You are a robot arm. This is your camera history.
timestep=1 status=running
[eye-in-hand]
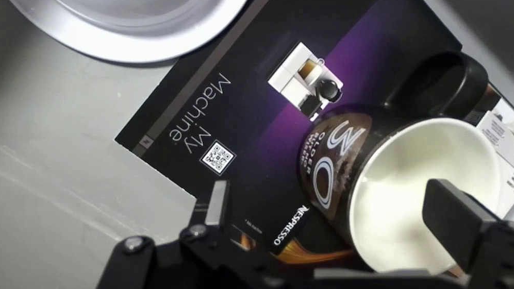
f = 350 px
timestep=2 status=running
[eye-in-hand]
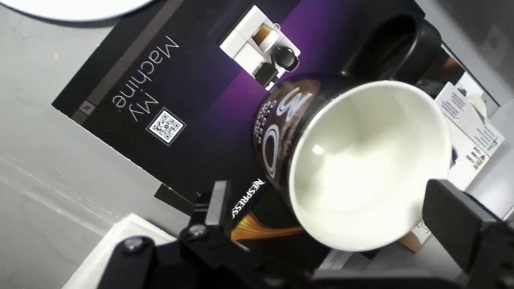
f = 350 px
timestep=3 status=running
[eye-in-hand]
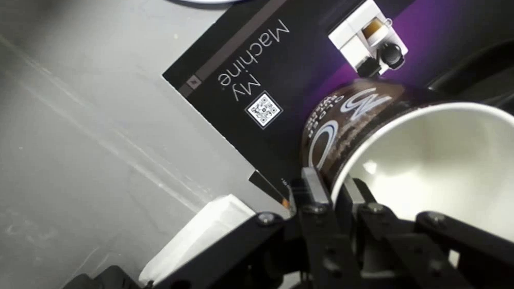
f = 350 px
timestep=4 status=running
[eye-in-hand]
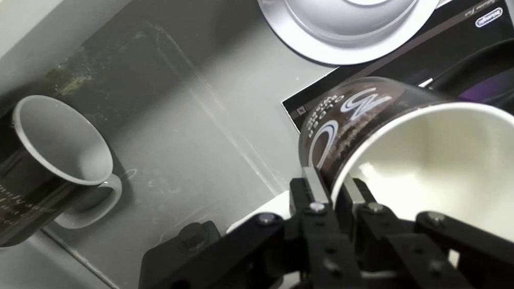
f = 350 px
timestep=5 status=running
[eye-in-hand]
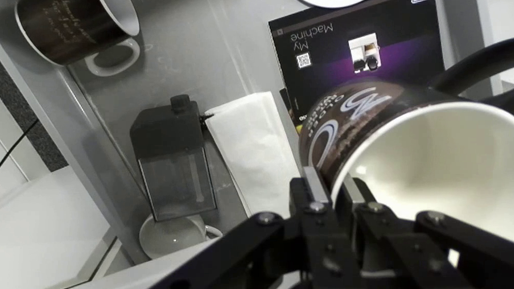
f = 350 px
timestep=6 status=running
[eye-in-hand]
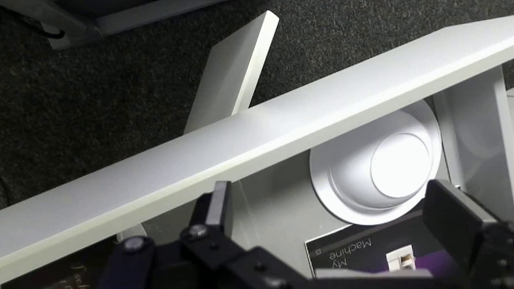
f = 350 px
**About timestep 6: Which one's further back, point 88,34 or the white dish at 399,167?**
I think point 88,34.

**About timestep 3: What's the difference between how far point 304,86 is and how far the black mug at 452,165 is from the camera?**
Approximately 36mm.

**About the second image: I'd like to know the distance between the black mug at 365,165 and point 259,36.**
Somewhere around 116mm.

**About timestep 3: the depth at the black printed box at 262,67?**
About 232mm.

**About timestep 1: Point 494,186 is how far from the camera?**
It's 193mm away.

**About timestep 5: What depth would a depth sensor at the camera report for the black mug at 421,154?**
Estimated at 220mm.

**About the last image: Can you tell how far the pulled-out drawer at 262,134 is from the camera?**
About 262mm.

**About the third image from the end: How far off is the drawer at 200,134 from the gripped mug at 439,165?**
It comes to 208mm.

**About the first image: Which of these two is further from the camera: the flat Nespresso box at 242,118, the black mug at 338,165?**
The farther one is the flat Nespresso box.

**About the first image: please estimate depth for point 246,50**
Roughly 238mm from the viewpoint.

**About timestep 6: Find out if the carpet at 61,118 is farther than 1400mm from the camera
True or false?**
false

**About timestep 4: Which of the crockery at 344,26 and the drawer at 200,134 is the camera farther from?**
That's the drawer.

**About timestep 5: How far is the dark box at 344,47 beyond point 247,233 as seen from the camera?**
That's about 359mm.

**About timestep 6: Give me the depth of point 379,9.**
I'd estimate 1129mm.

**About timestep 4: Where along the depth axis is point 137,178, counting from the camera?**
Roughly 351mm.

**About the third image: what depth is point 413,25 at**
The camera is 235mm from point 413,25.

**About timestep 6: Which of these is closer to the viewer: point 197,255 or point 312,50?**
Point 197,255 sits closer.

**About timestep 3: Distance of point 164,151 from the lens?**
Looks like 242mm.

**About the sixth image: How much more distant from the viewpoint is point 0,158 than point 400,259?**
That's about 503mm.

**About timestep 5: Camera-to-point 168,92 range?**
499mm, roughly.

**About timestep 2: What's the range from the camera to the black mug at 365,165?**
Its depth is about 250mm.

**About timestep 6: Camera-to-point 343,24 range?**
1109mm.

